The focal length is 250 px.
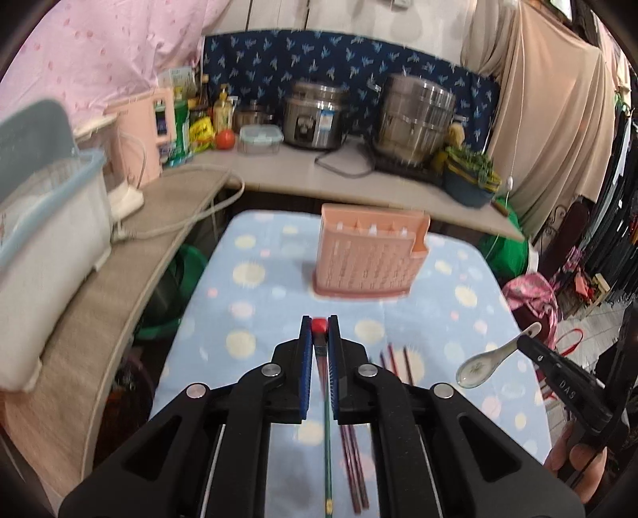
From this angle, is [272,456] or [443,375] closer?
[272,456]

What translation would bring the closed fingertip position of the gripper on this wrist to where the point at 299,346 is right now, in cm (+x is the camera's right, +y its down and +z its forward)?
(-0.8, -0.1, -4.0)

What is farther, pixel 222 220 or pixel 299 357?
pixel 222 220

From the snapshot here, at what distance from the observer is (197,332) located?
1.096 feet

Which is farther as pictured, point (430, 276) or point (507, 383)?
point (430, 276)

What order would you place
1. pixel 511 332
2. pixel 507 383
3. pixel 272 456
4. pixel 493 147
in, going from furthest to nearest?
pixel 493 147 > pixel 511 332 > pixel 507 383 > pixel 272 456

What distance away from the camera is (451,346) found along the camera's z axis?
369mm

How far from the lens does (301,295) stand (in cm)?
42.0

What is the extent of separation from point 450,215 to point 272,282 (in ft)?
1.914

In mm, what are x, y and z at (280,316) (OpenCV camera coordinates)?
(-63, 94, 383)

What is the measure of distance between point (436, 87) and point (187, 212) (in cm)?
80.7

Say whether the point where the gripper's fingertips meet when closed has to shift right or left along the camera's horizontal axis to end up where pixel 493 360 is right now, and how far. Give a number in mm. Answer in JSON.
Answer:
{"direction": "right", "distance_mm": 180}

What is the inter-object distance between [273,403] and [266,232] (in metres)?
0.496

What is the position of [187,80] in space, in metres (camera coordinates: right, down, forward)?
(-0.594, -0.796, 0.759)

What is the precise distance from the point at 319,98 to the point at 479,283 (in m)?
0.767

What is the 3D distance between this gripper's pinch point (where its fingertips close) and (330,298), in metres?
0.296

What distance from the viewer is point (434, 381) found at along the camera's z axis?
0.320 metres

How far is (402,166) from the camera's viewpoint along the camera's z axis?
0.793m

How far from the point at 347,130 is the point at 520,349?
1171mm

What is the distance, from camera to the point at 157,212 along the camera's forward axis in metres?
0.430

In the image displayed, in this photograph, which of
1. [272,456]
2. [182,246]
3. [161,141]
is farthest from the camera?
[182,246]

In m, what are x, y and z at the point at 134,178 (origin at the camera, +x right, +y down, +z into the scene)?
(-0.476, -0.205, 0.473)

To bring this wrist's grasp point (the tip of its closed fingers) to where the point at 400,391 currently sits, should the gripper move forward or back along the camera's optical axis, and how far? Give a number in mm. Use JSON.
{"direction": "back", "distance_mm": 70}

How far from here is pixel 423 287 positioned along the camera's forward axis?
18.51 inches

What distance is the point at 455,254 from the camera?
575 millimetres

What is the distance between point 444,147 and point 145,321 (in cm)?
119.5

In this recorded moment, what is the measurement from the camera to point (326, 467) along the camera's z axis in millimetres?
219
